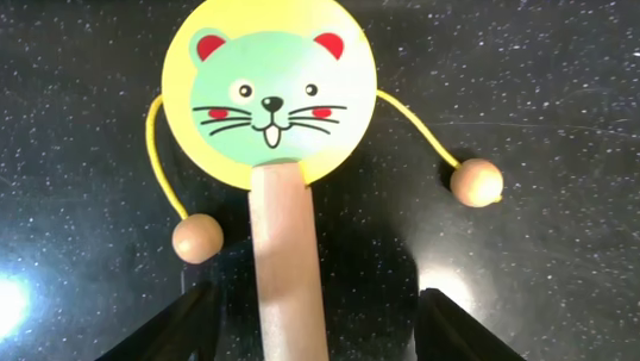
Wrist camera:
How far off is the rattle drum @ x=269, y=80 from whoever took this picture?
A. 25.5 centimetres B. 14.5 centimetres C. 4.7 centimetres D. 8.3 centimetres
D. 8.3 centimetres
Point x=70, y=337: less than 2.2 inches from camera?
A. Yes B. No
B. No
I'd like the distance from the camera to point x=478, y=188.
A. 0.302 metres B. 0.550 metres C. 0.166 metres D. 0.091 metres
D. 0.091 metres
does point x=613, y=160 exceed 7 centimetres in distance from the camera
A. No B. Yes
B. Yes
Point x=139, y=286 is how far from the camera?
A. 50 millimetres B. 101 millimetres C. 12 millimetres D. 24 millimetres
B. 101 millimetres
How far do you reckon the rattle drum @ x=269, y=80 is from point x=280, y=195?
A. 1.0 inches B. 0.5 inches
A. 1.0 inches
